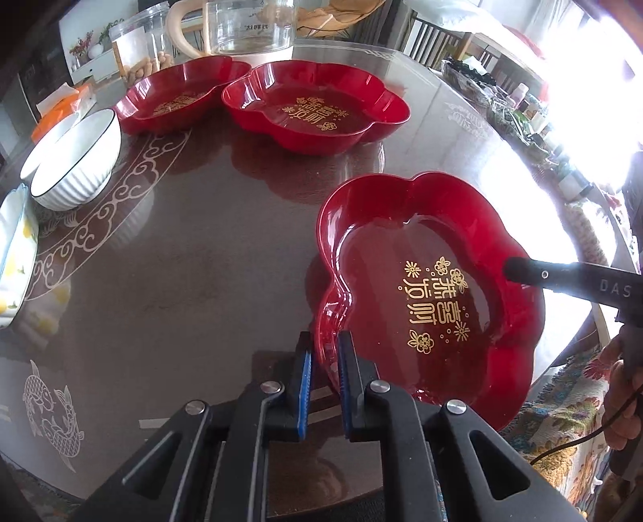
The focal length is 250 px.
Locate any table with one point.
Answer: (193, 256)
Distance of the spot at (460, 205) from the lens? Answer in a sentence.
Answer: Its depth is about 16.9 cm.
is there a red plate here
Answer: Yes.
Check if the spot at (357, 378) is closer to camera than the spot at (224, 141).
Answer: Yes.
